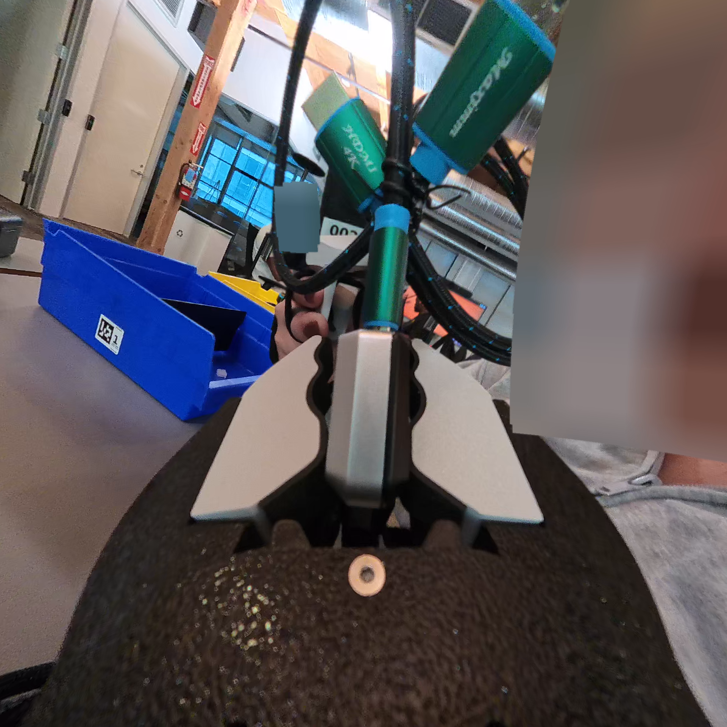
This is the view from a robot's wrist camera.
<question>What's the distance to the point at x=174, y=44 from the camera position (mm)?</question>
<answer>3756 millimetres</answer>
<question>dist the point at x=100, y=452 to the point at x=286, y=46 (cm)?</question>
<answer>536.5 centimetres</answer>
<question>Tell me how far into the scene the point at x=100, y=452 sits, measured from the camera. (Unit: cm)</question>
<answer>23.4 centimetres</answer>
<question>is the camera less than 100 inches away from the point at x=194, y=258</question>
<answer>No</answer>
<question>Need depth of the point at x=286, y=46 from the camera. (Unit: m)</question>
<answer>3.756 metres</answer>
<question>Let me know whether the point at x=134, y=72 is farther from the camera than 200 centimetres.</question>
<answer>Yes</answer>
